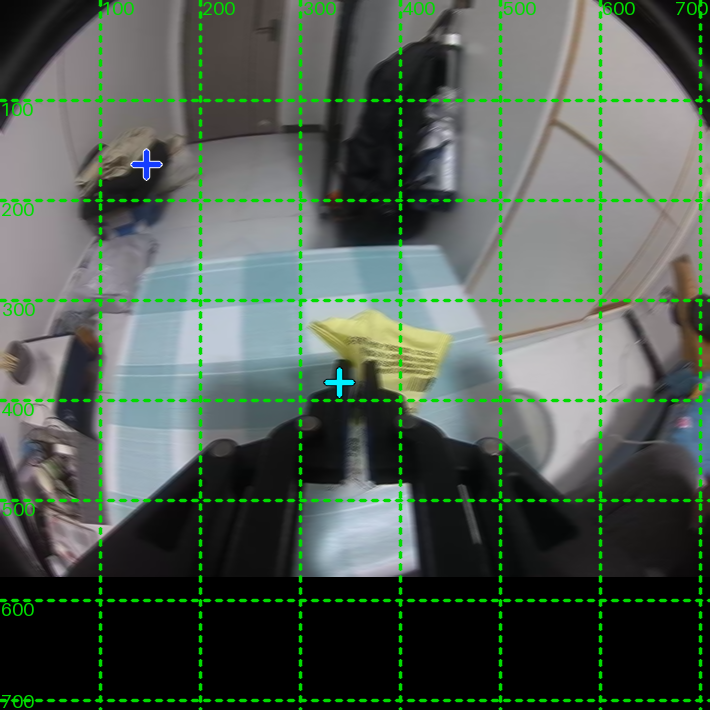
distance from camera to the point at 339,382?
9.5 cm
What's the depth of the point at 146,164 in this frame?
76.0 cm
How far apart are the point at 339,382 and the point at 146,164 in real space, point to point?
122.4 cm
